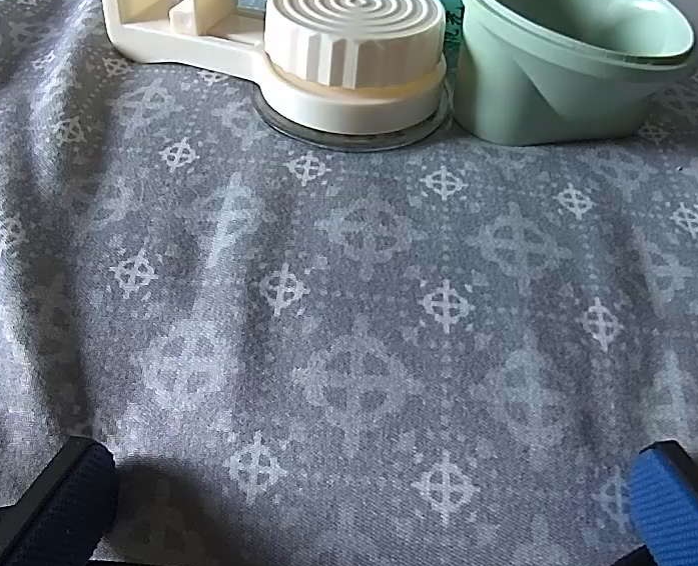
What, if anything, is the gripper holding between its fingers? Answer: The gripper is not holding anything between its fingers.
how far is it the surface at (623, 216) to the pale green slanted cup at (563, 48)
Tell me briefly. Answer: roughly 0.049 m
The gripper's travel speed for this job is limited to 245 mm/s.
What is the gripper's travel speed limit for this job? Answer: 245 mm/s
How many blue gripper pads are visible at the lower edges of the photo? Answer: There are two blue gripper pads visible.
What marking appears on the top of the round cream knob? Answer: Concentric rings
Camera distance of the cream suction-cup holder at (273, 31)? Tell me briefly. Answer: 0.155 m or so.
